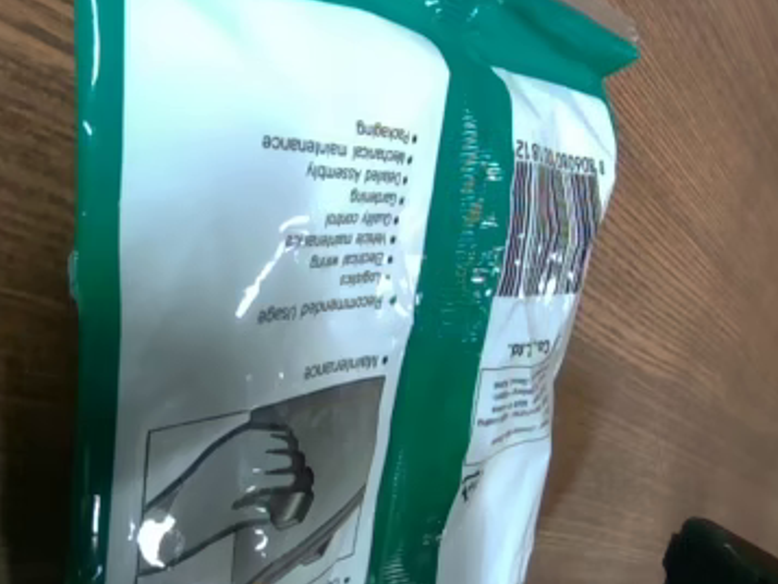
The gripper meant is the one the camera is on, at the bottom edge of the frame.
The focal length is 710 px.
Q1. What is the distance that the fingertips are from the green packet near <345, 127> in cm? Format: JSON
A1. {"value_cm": 6}

